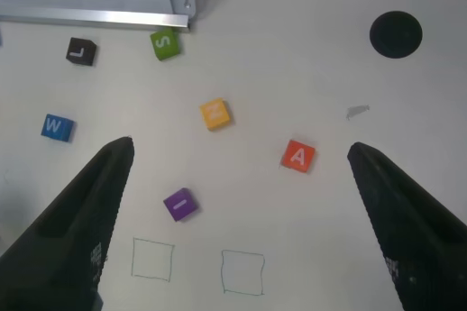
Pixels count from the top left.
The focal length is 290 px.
Which edge of the image, left or right, should be trimmed inward to remove the black block at (80, 55) while keeping the yellow block at (215, 112)?
A. left
B. right
A.

When the yellow block at (215, 112) and the black block at (80, 55) are slid together sideways, which edge of the yellow block at (215, 112) makes contact, left or right?
A. right
B. left
B.

If the image is revealed gradually from the bottom up, which of the yellow block at (215, 112) or the black block at (80, 55) appears last?
A. the yellow block
B. the black block
B.

Suppose the image is mirrored top-to-bottom; is the black block at (80, 55) then positioned lower in it than the yellow block at (215, 112)?
A. no
B. yes
B.

